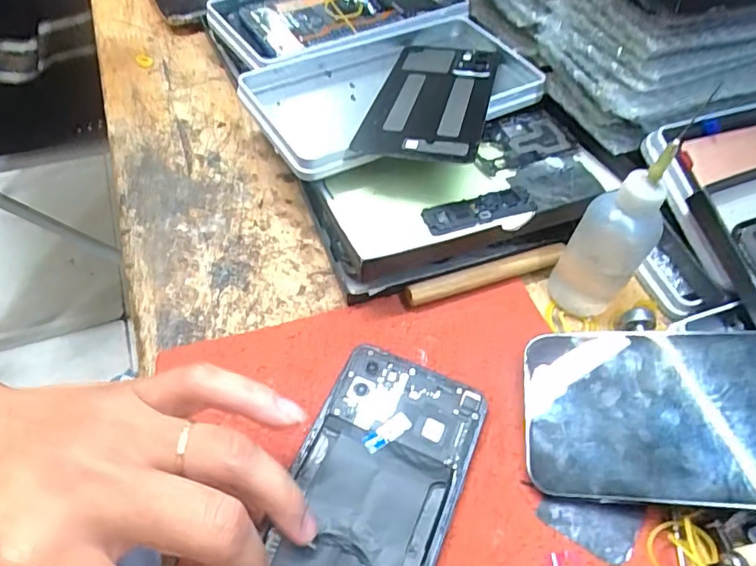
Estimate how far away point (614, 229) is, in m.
0.253
